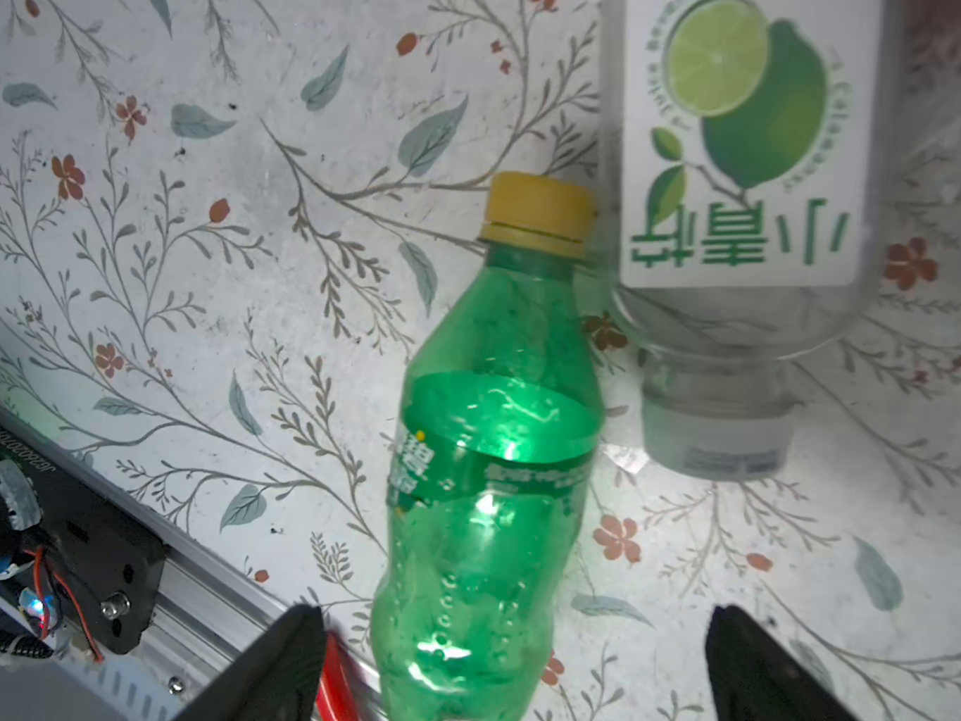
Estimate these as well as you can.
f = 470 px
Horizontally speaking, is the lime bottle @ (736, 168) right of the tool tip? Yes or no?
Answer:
Yes
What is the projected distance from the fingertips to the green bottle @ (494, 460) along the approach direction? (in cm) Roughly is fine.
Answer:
3cm
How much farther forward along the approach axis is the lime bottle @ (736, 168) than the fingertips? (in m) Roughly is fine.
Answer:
0.05m
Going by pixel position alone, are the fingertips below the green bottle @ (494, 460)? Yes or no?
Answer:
Yes
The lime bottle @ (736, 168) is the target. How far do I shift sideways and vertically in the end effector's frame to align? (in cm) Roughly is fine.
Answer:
Right 5cm, up 8cm
